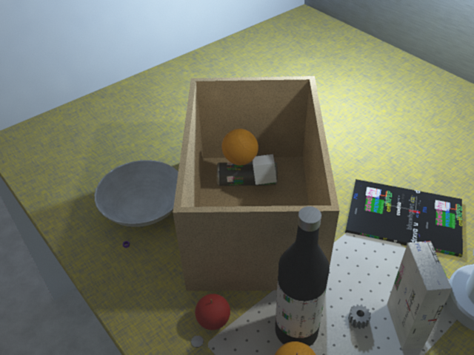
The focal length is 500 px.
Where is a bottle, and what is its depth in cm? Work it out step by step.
Pixel: (301, 282)
Endpoints: (278, 274), (327, 277)
Apparent span = √((327 − 278)² + (277 − 274)²) = 49 px
Actual span ≈ 7.2 cm
Depth = focal length × actual span / apparent span = 500 × 7.2 / 49 = 73.5 cm
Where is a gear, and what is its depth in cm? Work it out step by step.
Pixel: (357, 314)
Endpoints: (357, 326), (362, 305)
Apparent span = √((362 − 357)² + (326 − 305)²) = 22 px
Actual span ≈ 3.7 cm
Depth = focal length × actual span / apparent span = 500 × 3.7 / 22 = 84.1 cm
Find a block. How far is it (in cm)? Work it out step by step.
Pixel: (264, 169)
Endpoints: (262, 155), (266, 182)
Apparent span = √((266 − 262)² + (182 − 155)²) = 27 px
Actual span ≈ 5.8 cm
Depth = focal length × actual span / apparent span = 500 × 5.8 / 27 = 107.4 cm
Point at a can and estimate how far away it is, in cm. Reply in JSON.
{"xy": [238, 174], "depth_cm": 109.3}
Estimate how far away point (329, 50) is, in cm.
155.2
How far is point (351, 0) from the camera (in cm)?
161.0
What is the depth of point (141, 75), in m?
1.476
